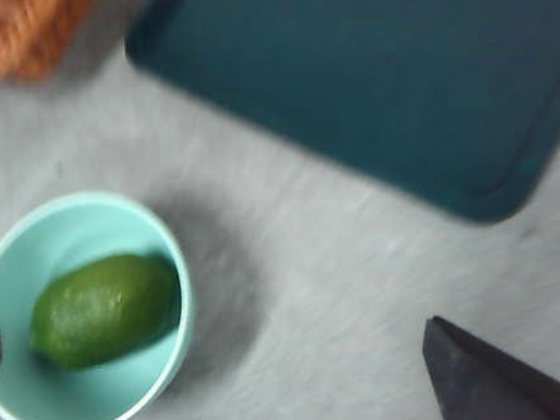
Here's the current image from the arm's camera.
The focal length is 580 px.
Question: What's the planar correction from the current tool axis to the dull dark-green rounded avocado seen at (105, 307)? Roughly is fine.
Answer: left 0.05 metres, then down 0.08 metres

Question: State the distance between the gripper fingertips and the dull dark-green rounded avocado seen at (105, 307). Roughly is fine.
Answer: 0.17 metres

